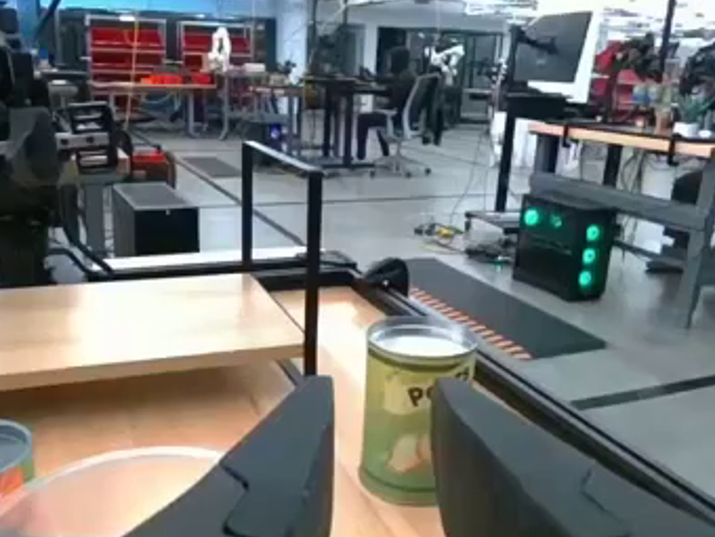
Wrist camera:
closest between the spot at [461, 129] and the spot at [205, 3]: the spot at [205, 3]
closest between the spot at [345, 165] and the spot at [570, 495]: the spot at [570, 495]
closest between the spot at [512, 371] and the spot at [457, 95]: the spot at [512, 371]
point-to-point distance the spot at [461, 129]–the spot at [512, 371]: 537 cm
3D distance between the spot at [205, 3] and the spot at [457, 95]: 203 cm
the spot at [167, 312] depth: 58 cm
estimated 3D distance, the spot at [570, 495] to the spot at [167, 312]: 55 cm
